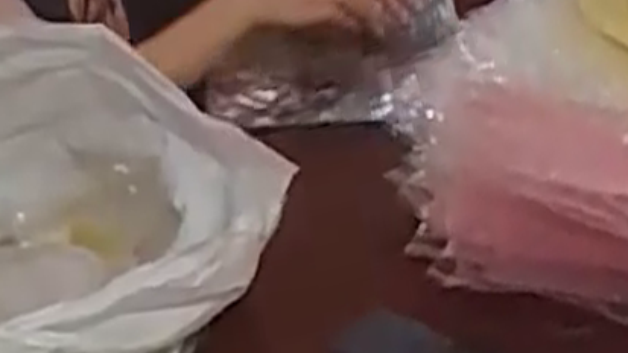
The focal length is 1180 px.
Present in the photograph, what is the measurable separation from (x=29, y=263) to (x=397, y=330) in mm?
328

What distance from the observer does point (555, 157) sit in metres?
0.968

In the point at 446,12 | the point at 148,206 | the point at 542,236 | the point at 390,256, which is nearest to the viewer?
the point at 542,236

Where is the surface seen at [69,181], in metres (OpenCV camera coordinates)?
(-0.257, 0.005, 1.250)

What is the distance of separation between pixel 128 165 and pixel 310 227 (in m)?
0.214

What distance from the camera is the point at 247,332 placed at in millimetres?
1059

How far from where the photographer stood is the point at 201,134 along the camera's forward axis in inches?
43.13

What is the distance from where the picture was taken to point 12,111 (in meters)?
1.180

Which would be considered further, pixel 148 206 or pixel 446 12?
pixel 446 12

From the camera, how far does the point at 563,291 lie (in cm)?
96.0

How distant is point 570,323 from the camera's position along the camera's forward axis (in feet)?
3.202

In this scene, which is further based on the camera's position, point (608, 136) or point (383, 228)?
point (383, 228)

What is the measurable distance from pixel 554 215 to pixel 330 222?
0.230 m

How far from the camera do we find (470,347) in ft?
3.343

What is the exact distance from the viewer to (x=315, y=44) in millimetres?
1391

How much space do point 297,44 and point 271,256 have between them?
341mm

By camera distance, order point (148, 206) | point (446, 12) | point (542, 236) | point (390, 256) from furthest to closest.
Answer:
point (446, 12) > point (148, 206) > point (390, 256) > point (542, 236)

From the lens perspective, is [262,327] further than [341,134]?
No

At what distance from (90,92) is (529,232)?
47.5 cm

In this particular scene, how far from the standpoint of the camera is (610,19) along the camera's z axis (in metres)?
1.070

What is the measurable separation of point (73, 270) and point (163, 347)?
15.8 centimetres

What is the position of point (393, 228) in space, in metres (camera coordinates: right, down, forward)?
(0.073, 0.048, 1.095)

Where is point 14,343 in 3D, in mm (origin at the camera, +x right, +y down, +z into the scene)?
(-208, 115, 838)
